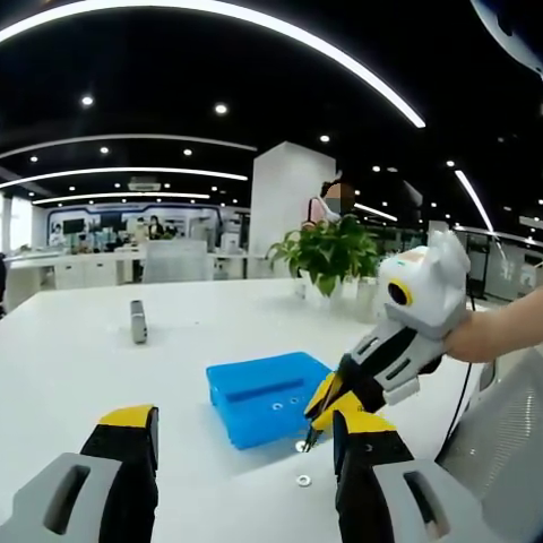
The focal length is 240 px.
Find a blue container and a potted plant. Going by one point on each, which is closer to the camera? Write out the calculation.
Blue container: pixel (261, 396), depth ≈ 33.4 cm
Potted plant: pixel (332, 253), depth ≈ 67.9 cm
Depths: 33.4 < 67.9
Answer: blue container
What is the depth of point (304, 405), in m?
0.314
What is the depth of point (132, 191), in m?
4.462
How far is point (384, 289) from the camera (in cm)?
18.4
